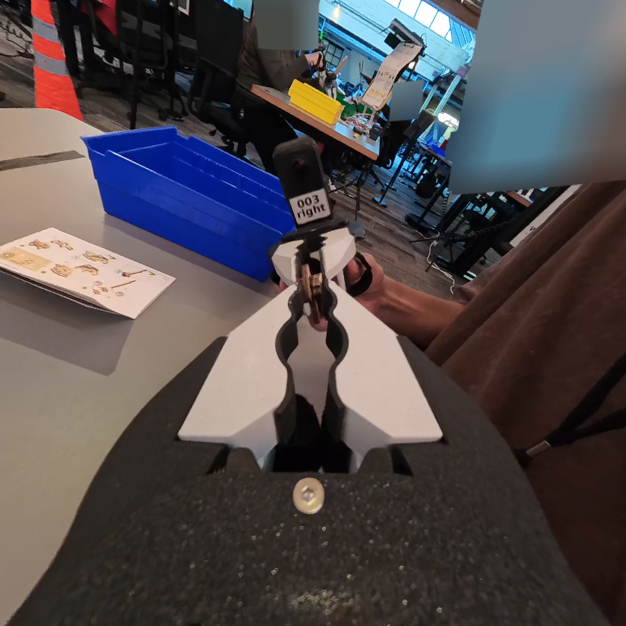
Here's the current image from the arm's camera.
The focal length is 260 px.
1. The point at x=110, y=15 or the point at x=180, y=50, which one's closer?
point at x=110, y=15
2. The point at x=109, y=277 or the point at x=274, y=428, which one's closer?
point at x=274, y=428
3. The point at x=37, y=295 or the point at x=113, y=97, which one's closer?
point at x=37, y=295
